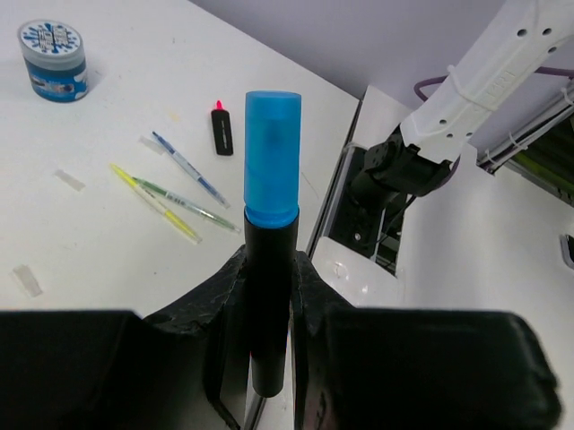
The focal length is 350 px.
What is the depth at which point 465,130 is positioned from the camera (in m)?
0.39

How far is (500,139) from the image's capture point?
0.70 m

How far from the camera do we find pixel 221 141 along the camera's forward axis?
496mm

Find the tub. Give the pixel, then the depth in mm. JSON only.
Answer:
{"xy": [52, 58], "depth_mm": 394}

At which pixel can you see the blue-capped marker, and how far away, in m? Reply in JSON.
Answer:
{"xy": [272, 152], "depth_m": 0.094}

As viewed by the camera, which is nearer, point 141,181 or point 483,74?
point 483,74

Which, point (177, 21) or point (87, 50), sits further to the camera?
point (177, 21)

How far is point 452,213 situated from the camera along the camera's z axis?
0.62 m

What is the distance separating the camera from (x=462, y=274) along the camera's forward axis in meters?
0.56

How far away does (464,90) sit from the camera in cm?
35.4

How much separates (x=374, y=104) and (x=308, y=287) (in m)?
0.66

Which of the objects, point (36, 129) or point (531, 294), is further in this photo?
point (531, 294)

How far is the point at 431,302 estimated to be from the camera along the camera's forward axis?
1.676 ft

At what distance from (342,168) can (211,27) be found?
0.36 metres

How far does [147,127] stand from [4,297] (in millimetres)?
258

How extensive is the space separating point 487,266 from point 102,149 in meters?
0.61

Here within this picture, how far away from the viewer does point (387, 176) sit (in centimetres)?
45.2

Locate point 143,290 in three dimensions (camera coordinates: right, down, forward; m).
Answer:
(-0.152, 0.077, 0.371)

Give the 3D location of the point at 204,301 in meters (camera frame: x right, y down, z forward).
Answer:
(-0.021, 0.021, 0.089)
